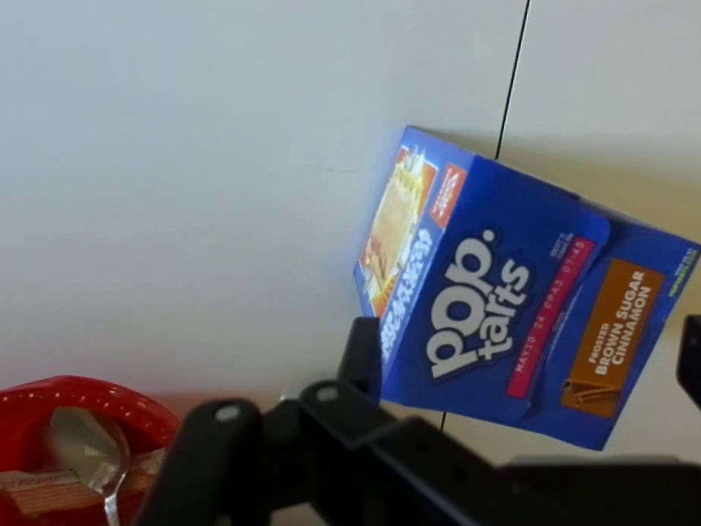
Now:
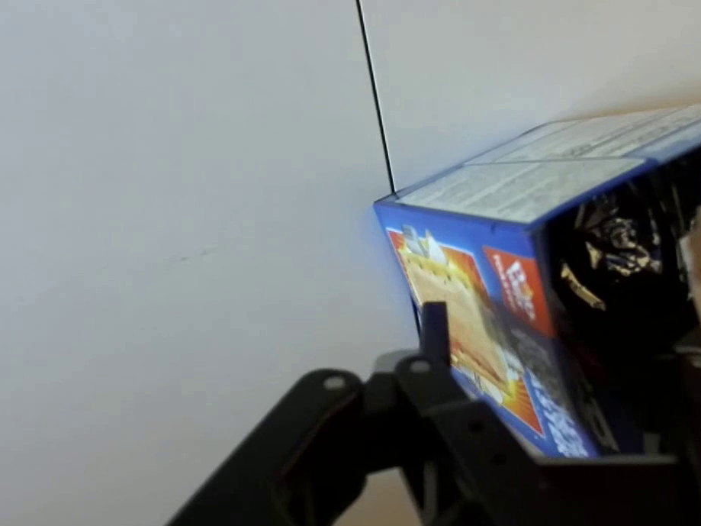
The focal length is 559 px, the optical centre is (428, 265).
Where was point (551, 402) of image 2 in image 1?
moved
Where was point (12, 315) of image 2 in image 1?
[206, 165]
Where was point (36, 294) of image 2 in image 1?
[226, 156]
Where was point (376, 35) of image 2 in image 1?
[525, 57]
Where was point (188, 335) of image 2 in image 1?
[311, 224]
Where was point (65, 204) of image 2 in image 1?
[268, 103]
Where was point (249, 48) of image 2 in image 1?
[431, 36]
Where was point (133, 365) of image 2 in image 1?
[267, 230]
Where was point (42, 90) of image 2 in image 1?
[284, 19]
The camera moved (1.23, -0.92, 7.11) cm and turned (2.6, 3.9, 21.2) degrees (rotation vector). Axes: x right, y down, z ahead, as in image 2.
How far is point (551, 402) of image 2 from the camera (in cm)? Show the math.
Same point in image 1: it moved, so can't triangulate
Estimated depth ≈ 15.9 cm
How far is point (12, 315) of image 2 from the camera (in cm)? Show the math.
Same point in image 1: (206, 165)
Lens distortion: small
Without the rotation = (206, 165) rotated by (-2.6, -3.9, -21.2) degrees = (145, 284)
Shift in x = 145 - 12 = 133 px
Pixels from centre = 145 - 428 = -283 px
Depth = (focal length × move right - pixels from centre × move ahead) / shift = (559 × 1.23 - (-283) × 7.11) / 133 = (687.57 - (-2012.13)) / 133 = 2699.7 / 133 = 20.3 cm
